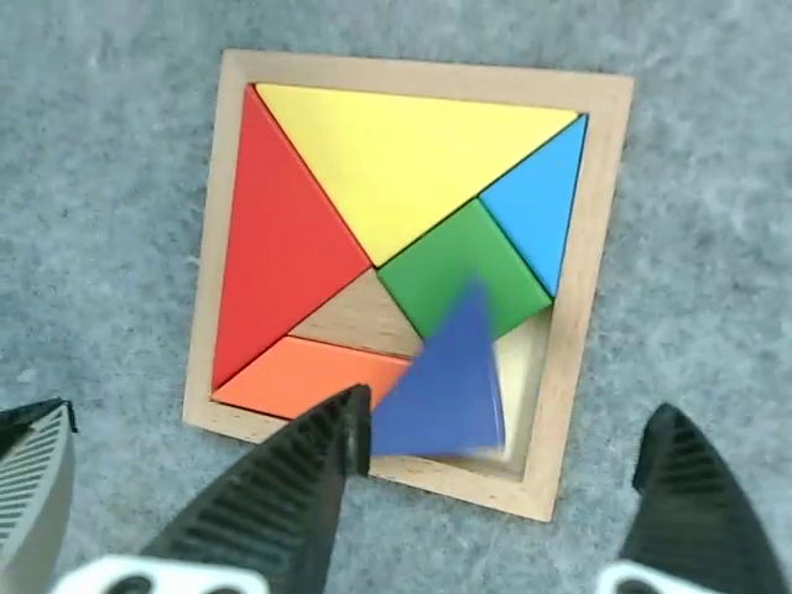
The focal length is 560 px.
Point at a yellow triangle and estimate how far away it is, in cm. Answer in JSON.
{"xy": [396, 149], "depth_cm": 15.9}
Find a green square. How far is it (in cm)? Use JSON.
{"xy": [457, 265], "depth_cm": 15.5}
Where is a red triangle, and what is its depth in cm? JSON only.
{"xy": [286, 248], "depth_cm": 17.0}
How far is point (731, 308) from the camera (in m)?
0.147
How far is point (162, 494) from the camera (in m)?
0.199
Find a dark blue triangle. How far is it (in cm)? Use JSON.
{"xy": [446, 385], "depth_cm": 15.9}
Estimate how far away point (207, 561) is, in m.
0.078
